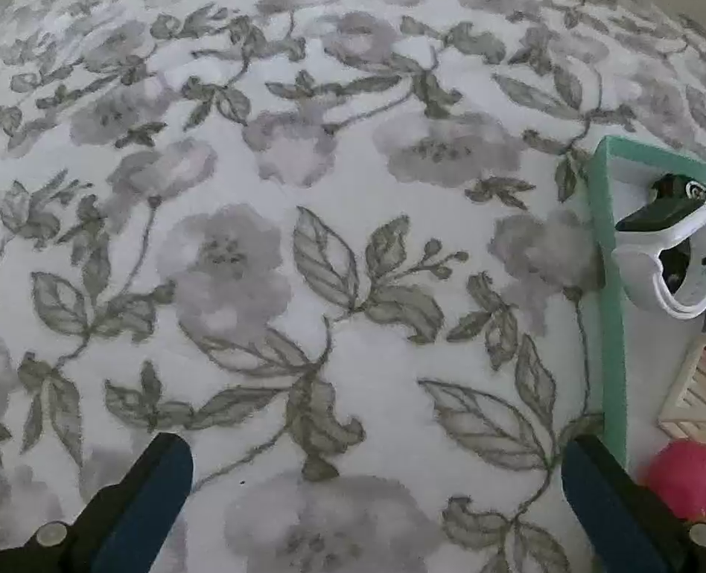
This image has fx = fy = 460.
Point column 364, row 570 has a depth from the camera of 0.145 metres.
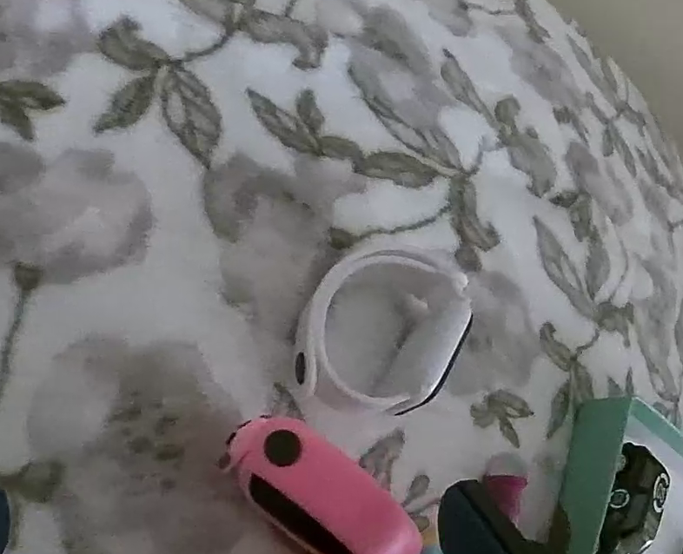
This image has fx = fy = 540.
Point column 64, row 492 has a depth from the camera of 0.119 metres.
